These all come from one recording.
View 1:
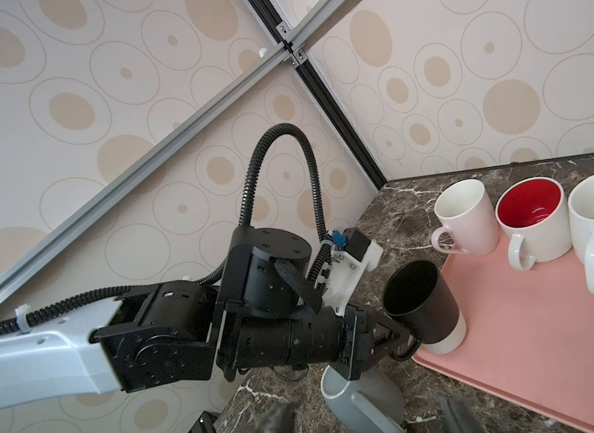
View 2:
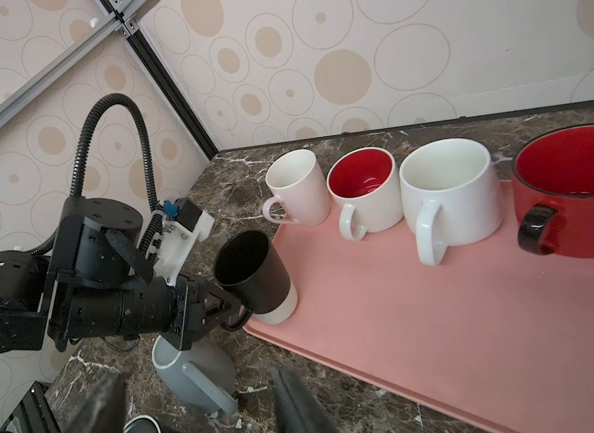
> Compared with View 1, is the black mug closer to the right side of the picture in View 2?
no
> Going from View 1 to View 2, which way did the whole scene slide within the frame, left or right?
left
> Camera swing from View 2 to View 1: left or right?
left
